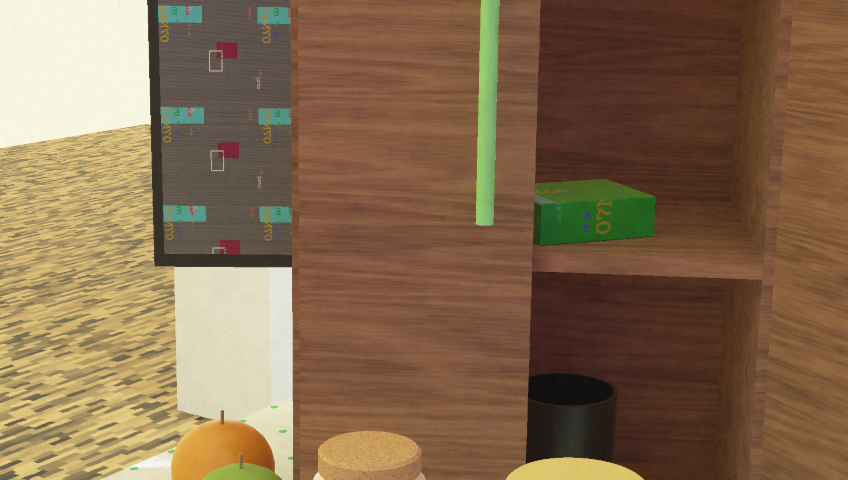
| measured depth of the box at 590,212 | 95.9 centimeters |
| farther object (the spot at pixel 51,297 | the mug at 571,421) | the spot at pixel 51,297 |
| closer: the spot at pixel 653,104 or the spot at pixel 432,422 | the spot at pixel 432,422 |
| range to the spot at pixel 789,199 | 90.3 centimeters |
| more remote of the spot at pixel 110,432 and the spot at pixel 548,313 | the spot at pixel 110,432 |
| distance from the mug at 571,421 to the spot at pixel 789,199 | 23.1 centimeters |
